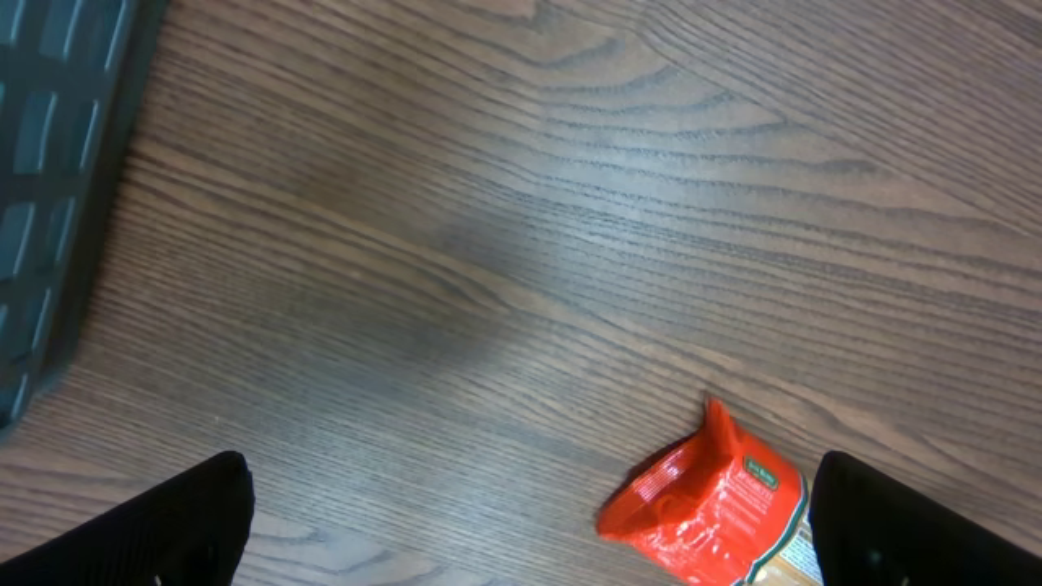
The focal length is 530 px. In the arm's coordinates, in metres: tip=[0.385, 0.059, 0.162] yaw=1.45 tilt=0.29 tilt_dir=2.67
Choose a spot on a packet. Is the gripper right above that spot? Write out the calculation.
Packet: pixel (707, 513)
Going straight down, the gripper lands at: (487, 299)
Offset right in the picture ≈ 0.110 m
Offset up in the picture ≈ -0.107 m
Picture right, in the arm's axes = (cos(yaw), sin(yaw)) = (cos(1.45), sin(1.45)) = (0.121, 0.993)
Picture up, in the arm's axes = (-sin(yaw), cos(yaw)) = (-0.993, 0.121)
Move = offset right × picture right + offset up × picture up = 0.110 × (0.121, 0.993) + (-0.107) × (-0.993, 0.121) = (0.120, 0.096) m
Target = tip + move = (0.385, 0.059) + (0.120, 0.096) = (0.505, 0.155) m
Distance to move = √(0.120² + 0.096²) = 0.154 m
Lined up (within 0.02 m)? 0.154 ≥ 0.02, so no
